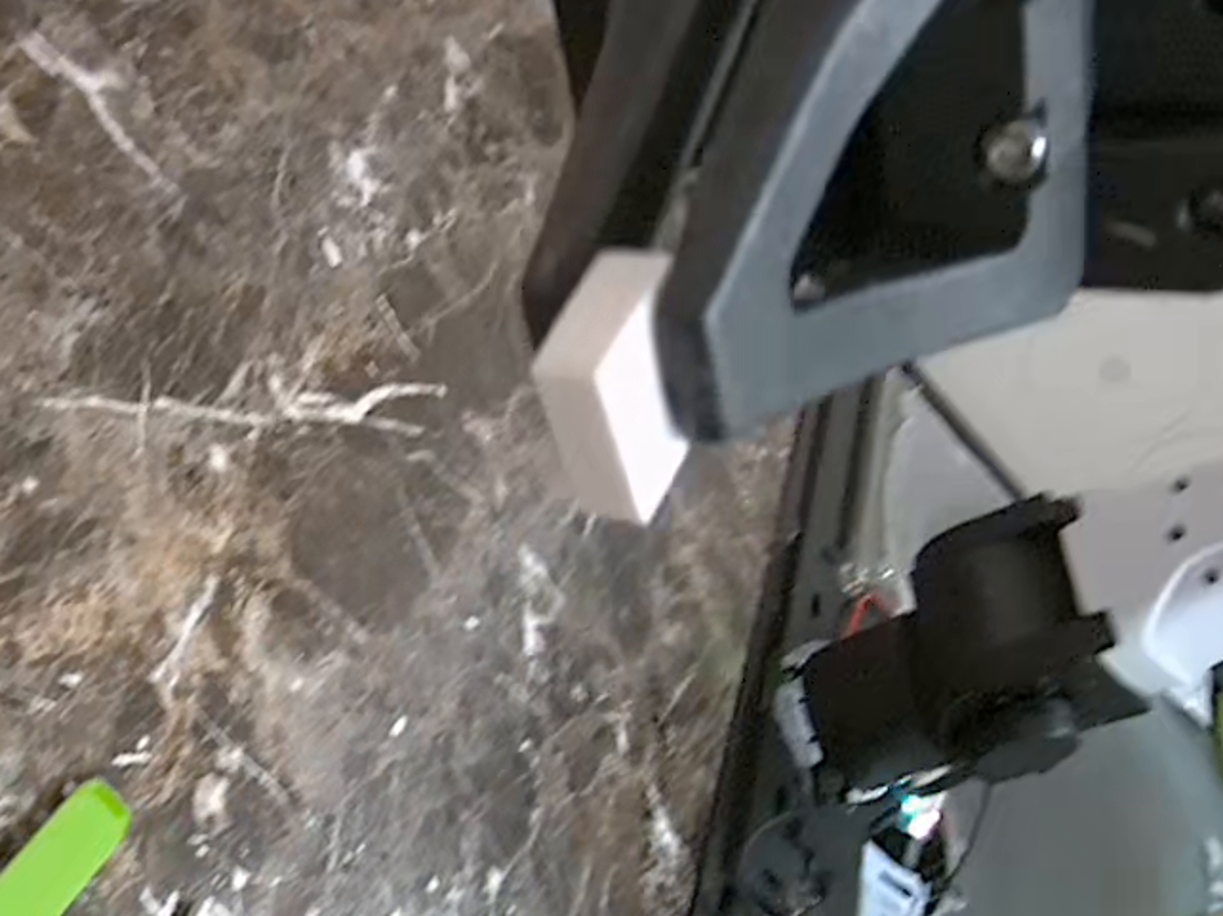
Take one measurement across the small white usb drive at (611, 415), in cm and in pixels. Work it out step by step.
True size ≈ 2.3 cm
Edge pixels: (594, 257), (623, 520)
Apparent size = sqrt((623 - 594)^2 + (520 - 257)^2) = 265 px
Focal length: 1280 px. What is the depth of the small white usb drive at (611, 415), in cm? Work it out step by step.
Depth = focal length * true size / apparent size = 1280 * 2.3 / 265 = 11.1 cm
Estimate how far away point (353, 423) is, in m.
0.479
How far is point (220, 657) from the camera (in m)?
0.401
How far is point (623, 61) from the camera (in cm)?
13.5
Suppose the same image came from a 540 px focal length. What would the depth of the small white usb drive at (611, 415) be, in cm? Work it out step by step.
Depth = focal length * true size / apparent size = 540 * 2.3 / 265 = 4.7 cm
